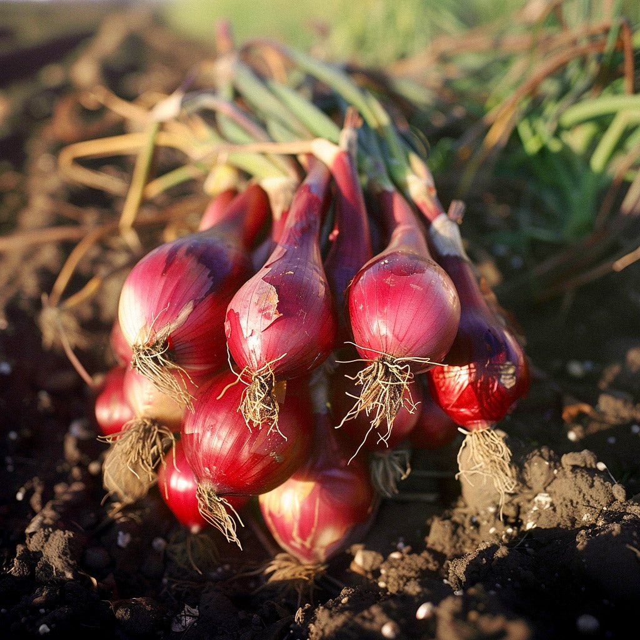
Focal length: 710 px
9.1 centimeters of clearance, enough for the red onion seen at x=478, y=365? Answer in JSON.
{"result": true}
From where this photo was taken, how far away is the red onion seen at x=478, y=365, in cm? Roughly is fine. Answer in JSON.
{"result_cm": 41}
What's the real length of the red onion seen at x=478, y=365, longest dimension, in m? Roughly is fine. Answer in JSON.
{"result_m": 0.17}
